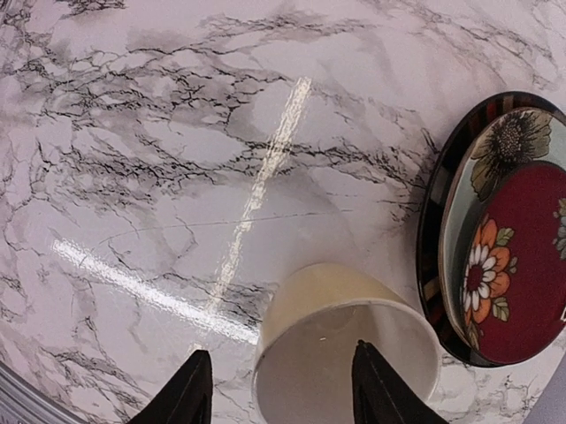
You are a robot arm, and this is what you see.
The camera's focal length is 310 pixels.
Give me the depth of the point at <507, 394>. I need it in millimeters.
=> approximately 217 millimeters
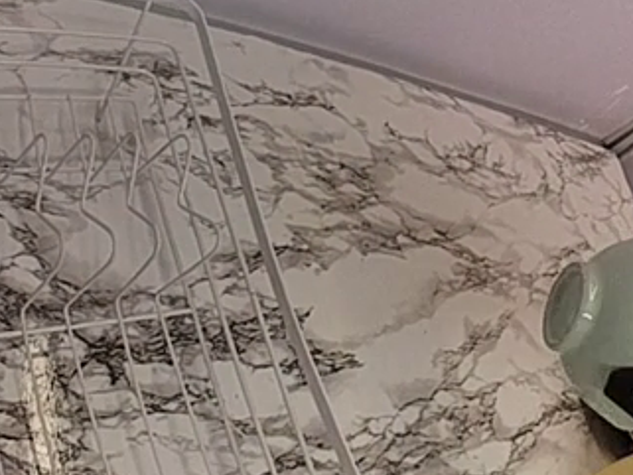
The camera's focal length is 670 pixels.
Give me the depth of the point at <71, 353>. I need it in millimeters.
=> approximately 390 millimeters
